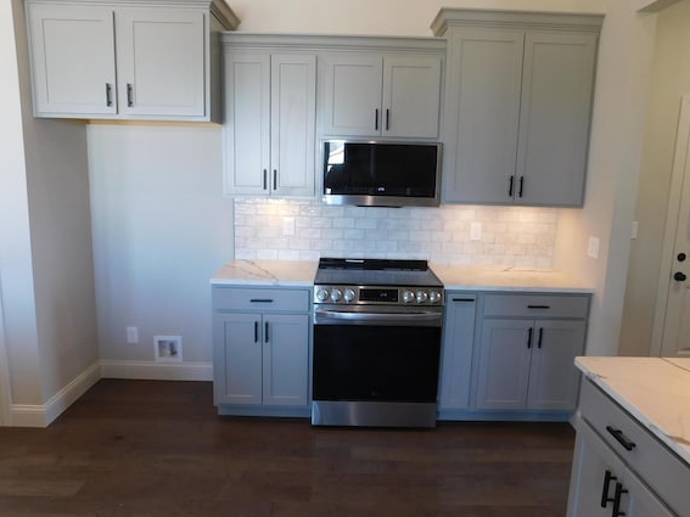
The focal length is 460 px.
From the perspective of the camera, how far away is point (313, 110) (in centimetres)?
300

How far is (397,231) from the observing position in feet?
11.2

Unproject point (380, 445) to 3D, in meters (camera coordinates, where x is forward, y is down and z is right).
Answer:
(2.84, 1.15, 0.22)

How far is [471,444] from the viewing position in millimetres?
2880

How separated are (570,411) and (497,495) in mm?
980

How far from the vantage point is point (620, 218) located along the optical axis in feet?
8.83

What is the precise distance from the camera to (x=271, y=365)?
300 cm

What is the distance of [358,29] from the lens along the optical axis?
10.6 ft

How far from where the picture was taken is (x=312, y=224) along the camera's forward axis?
11.2 ft

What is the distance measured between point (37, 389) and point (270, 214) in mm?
1875

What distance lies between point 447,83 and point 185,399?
2837 mm

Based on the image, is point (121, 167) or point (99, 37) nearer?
point (99, 37)

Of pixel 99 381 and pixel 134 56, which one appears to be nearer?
pixel 134 56

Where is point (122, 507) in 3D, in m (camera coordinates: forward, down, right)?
(2.28, 1.22, -1.09)

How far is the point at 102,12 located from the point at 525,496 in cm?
360

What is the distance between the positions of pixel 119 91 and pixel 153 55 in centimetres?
31

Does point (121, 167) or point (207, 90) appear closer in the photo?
point (207, 90)

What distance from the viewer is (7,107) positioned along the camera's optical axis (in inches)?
104

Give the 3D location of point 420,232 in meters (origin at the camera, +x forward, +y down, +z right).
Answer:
(3.42, -0.19, 0.56)

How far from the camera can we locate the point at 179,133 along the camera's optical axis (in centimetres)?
331

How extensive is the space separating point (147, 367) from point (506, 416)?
2.70 meters
